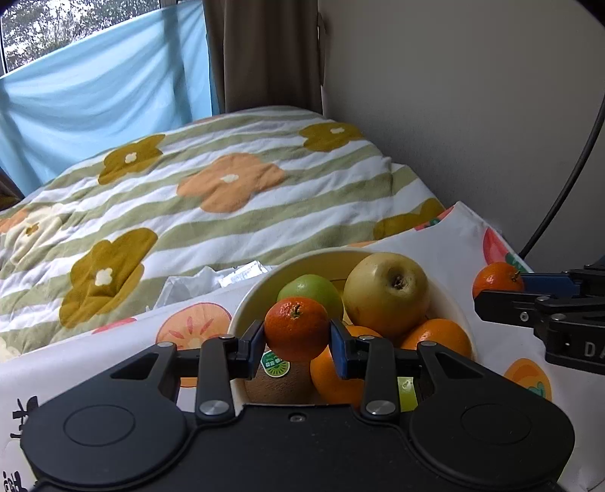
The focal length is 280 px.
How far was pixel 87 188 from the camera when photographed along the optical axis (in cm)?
76.2

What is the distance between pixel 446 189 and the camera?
816mm

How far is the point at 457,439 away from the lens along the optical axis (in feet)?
0.148

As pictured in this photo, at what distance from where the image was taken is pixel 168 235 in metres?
0.578

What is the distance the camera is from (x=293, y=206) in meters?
0.651

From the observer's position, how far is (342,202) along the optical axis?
2.108ft

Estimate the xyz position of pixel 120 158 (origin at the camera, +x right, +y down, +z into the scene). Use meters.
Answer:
(-0.652, -0.382, 0.840)

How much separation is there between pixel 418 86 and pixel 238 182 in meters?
0.657

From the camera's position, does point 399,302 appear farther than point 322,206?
No

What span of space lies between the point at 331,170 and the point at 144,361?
2.400 ft

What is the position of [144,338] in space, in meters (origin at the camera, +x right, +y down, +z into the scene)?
(-0.148, 0.073, 0.236)

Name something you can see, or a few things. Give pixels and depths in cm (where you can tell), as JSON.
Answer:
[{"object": "fruit-print cloth", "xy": [446, 242], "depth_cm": 31.4}, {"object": "cream bowl", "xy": [244, 304], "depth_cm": 22.2}, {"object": "tangerine", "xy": [297, 328], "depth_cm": 13.1}, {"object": "green apple", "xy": [311, 291]}, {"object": "stickered kiwi", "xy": [278, 378], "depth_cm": 17.4}, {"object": "flowered striped quilt", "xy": [226, 181], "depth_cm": 71.5}]

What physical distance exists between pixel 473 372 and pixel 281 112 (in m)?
1.206

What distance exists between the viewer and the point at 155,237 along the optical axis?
1.905 ft

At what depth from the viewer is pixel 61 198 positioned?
0.724 m

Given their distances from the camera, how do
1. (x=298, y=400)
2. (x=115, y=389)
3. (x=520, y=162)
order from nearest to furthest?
(x=115, y=389) → (x=298, y=400) → (x=520, y=162)

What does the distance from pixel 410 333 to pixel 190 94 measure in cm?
145.2

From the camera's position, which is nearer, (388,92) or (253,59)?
(388,92)
